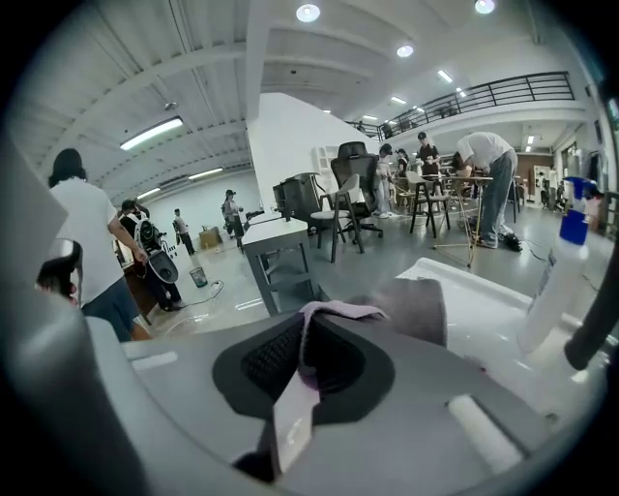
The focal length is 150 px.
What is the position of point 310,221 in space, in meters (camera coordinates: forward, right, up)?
(2.510, 0.020, 0.353)

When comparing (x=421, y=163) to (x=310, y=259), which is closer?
(x=310, y=259)

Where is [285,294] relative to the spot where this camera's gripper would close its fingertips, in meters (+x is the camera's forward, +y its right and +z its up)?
(1.113, -0.202, -0.403)

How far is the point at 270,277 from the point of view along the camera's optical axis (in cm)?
103.6

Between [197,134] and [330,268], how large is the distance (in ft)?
12.225

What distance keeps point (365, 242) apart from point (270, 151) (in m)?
2.606

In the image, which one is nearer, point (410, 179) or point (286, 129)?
point (410, 179)

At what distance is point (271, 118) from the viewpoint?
2.560 metres

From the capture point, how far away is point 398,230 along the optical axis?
1.854 m

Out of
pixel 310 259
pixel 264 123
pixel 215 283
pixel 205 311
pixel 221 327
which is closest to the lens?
pixel 310 259

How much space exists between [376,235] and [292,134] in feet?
9.634

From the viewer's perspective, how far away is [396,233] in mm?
1743

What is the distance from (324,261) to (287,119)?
11.028 feet

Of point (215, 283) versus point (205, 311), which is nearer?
point (205, 311)

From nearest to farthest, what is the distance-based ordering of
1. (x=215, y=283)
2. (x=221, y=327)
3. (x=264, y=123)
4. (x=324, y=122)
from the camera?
(x=221, y=327), (x=215, y=283), (x=264, y=123), (x=324, y=122)

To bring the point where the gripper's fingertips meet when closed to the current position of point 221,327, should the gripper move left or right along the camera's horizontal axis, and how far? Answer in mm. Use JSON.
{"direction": "left", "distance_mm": 831}

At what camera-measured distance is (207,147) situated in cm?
294.9

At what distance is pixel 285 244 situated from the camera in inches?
34.31

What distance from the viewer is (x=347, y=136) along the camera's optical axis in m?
3.547

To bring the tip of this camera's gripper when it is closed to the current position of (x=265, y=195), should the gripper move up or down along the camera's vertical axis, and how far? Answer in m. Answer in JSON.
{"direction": "up", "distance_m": 0.931}

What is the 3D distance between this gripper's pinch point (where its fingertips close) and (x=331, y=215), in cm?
127.3

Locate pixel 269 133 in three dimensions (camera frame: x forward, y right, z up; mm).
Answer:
(2616, -856, 2295)

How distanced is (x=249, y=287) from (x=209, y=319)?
25.11 inches

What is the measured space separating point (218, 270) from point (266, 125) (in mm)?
3128

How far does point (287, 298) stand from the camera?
1148 mm

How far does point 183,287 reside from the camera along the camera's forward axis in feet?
6.594

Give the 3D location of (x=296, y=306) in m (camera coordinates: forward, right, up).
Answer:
(1.038, -0.100, -0.488)
